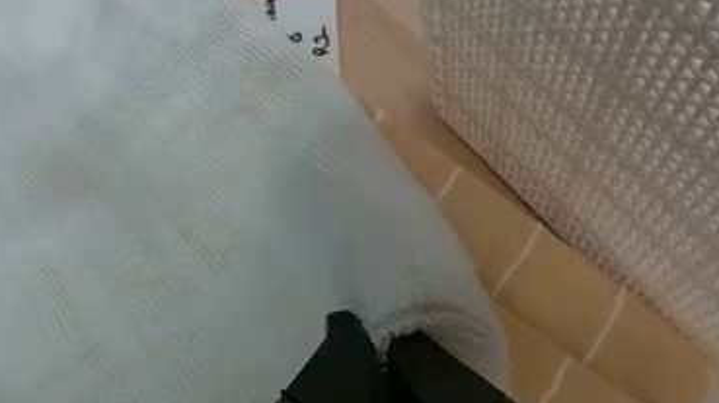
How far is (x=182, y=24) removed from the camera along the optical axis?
239 millimetres

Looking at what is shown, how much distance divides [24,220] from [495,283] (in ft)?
0.557

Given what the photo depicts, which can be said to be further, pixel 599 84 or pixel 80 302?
pixel 80 302

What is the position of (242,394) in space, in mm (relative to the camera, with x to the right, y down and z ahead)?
(-34, 55, 177)

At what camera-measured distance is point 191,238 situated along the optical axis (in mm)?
203

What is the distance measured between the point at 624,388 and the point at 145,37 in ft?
0.675

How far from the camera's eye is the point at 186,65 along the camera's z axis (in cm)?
23.1

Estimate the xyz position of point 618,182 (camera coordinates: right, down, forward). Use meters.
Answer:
(0.062, -0.004, 0.155)

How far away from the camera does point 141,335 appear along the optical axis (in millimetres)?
197

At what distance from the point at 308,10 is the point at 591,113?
0.159 meters

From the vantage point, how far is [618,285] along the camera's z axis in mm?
190

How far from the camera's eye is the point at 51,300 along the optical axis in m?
0.211

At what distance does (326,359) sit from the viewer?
0.280 ft

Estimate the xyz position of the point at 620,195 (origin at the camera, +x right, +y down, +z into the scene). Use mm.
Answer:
(64, -1, 158)

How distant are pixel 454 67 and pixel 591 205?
58 mm

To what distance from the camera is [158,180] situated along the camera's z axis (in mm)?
217

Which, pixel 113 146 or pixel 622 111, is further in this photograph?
pixel 113 146

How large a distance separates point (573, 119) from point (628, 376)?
76 millimetres

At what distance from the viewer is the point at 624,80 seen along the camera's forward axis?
0.416 ft

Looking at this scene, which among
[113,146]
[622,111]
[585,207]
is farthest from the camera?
[113,146]

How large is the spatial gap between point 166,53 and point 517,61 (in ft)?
0.451

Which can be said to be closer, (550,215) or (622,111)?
(622,111)

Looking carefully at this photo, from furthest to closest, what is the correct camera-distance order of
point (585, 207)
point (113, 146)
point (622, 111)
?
1. point (113, 146)
2. point (585, 207)
3. point (622, 111)
